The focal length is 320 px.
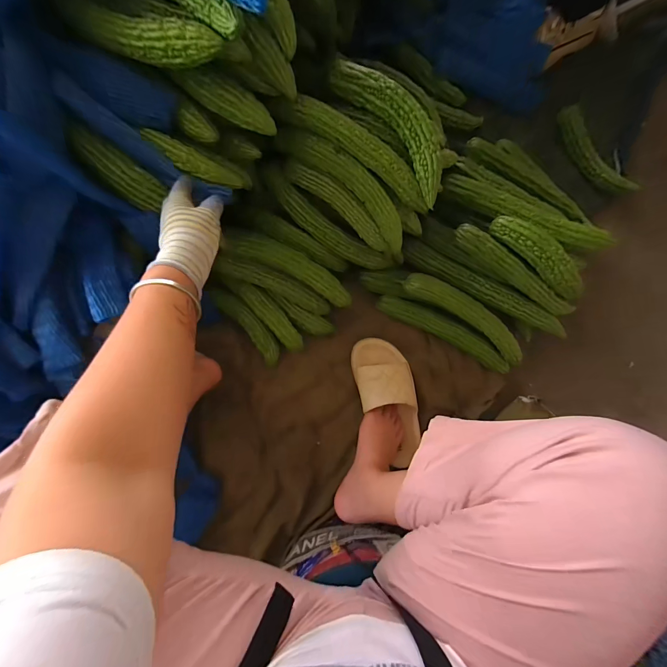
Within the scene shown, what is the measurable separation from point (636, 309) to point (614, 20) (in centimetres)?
60.9

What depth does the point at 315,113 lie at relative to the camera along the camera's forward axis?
1.519 ft

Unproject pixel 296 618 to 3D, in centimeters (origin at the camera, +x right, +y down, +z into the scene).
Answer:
(-4.0, 30.5, 34.5)

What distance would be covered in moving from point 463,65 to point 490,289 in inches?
18.35

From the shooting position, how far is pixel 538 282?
0.558m

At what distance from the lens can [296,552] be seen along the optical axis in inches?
21.49

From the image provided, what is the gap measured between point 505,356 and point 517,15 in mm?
668

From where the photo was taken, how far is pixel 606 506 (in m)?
0.261

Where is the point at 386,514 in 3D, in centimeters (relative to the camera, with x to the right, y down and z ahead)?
(7.8, 26.7, 47.5)

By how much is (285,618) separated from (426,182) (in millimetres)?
568

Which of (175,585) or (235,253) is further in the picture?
(235,253)

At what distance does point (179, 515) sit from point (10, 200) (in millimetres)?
519

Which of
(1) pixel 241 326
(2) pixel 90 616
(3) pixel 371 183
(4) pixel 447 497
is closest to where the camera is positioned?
(2) pixel 90 616

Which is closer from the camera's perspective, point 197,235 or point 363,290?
point 197,235

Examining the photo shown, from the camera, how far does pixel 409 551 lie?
1.278 feet

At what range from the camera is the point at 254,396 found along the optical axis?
0.608 meters

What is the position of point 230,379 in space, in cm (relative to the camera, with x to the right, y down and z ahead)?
(-19.4, 8.6, 60.8)

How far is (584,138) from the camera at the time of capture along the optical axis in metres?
0.656

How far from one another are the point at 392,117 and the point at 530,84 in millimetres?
436

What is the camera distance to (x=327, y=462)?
618 millimetres

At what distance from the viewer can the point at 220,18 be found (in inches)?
13.72

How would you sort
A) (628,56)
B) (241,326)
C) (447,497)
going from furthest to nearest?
(628,56)
(241,326)
(447,497)

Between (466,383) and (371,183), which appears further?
(466,383)
